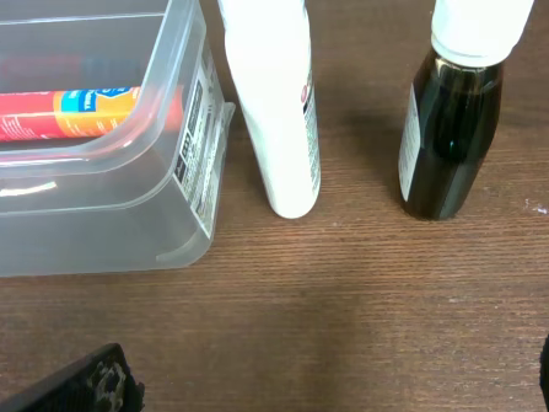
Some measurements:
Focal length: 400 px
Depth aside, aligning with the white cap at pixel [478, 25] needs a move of 5 cm to the right and 8 cm up.
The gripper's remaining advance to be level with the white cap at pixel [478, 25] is 7 cm.
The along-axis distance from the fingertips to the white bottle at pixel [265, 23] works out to 7 cm.
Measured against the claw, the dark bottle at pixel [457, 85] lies right.
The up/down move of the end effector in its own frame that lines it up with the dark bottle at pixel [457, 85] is 6 cm up.
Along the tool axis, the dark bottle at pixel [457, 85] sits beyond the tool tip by 8 cm.
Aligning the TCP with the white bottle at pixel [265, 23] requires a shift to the left.
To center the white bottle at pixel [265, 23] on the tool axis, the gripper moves 2 cm to the left and 8 cm up.
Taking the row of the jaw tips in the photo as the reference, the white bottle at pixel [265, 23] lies above it.
